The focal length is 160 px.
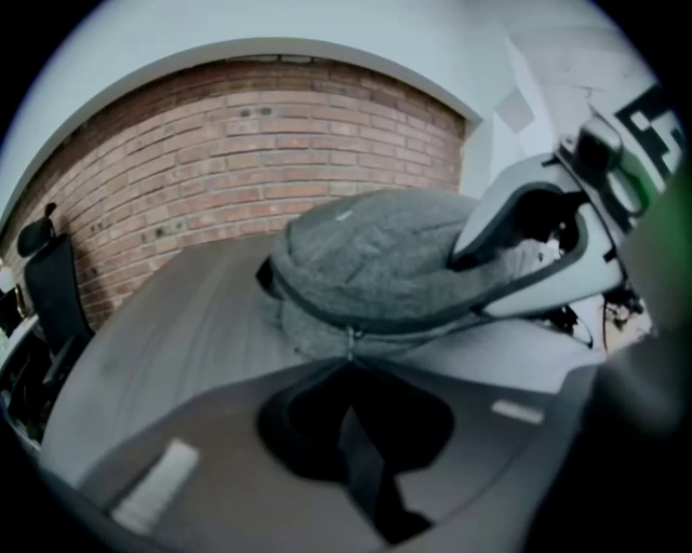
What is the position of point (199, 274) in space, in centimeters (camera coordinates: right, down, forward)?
(-31.3, -0.4, 27.5)

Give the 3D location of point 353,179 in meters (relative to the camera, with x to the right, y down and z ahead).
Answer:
(0.025, -0.388, 0.589)

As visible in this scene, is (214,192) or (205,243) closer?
(214,192)

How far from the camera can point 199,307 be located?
189mm

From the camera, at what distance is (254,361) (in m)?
0.130

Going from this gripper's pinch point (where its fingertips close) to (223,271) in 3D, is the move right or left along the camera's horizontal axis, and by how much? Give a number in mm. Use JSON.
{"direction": "left", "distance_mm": 263}

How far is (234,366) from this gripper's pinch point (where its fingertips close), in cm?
11.7

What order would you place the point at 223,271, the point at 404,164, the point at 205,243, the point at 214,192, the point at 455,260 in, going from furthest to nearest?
the point at 404,164 > the point at 205,243 > the point at 214,192 > the point at 223,271 > the point at 455,260

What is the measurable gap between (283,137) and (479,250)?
647mm

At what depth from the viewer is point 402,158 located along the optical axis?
61.3 cm

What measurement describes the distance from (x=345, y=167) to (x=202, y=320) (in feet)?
2.113

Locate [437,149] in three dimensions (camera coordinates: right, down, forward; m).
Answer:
(0.469, -0.660, 0.644)

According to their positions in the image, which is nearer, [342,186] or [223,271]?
[223,271]

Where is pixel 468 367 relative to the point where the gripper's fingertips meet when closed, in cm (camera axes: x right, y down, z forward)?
(10.2, 2.9, 0.4)

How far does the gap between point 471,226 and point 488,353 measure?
0.417 ft

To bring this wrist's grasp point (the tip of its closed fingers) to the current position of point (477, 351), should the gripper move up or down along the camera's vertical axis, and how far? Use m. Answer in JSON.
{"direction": "down", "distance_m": 0.021}

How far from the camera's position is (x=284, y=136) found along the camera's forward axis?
0.431 meters

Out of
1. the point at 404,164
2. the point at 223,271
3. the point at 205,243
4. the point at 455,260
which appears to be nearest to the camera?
the point at 455,260

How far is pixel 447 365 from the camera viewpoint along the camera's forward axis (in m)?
0.126

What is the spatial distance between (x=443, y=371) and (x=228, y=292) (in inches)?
11.99

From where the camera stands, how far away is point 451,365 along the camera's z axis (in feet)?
0.390

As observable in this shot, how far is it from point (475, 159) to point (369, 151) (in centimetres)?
66.5

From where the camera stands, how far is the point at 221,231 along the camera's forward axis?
1.596 ft

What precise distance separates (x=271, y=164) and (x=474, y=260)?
2.051 feet

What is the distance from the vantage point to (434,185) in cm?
73.5

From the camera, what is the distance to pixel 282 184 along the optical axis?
1.658 feet
